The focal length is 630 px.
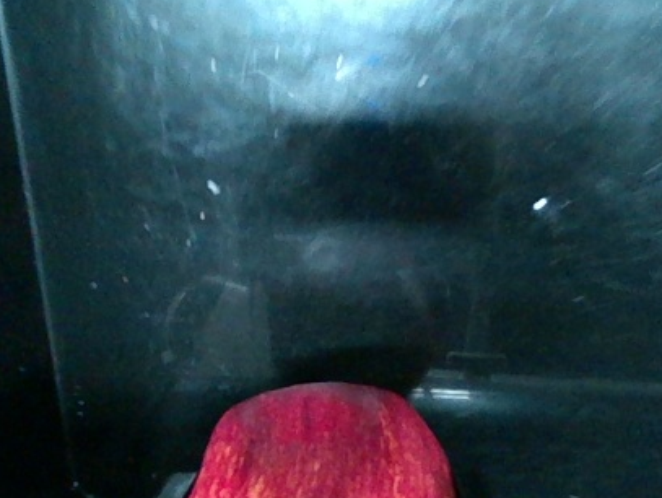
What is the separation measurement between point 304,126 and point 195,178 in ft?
0.114

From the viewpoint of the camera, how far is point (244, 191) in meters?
0.182

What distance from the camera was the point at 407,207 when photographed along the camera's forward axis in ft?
0.586

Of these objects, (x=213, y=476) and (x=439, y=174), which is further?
(x=439, y=174)

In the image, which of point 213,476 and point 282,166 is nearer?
point 213,476

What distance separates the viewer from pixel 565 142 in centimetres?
16.9

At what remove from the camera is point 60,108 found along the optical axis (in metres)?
0.179

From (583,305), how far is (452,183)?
5.4 centimetres

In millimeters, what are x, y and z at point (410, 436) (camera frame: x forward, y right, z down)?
(141, 18, 42)

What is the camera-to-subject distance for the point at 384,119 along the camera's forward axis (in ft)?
0.562

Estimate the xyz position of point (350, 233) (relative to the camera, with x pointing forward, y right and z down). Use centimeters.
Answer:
(18.3, 0.6, -0.4)

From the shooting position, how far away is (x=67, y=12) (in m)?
0.170

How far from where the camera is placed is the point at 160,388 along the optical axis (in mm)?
206

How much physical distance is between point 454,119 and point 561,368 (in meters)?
0.084

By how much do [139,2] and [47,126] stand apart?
0.144ft

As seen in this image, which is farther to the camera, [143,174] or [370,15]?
[143,174]

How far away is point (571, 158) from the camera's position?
170 millimetres
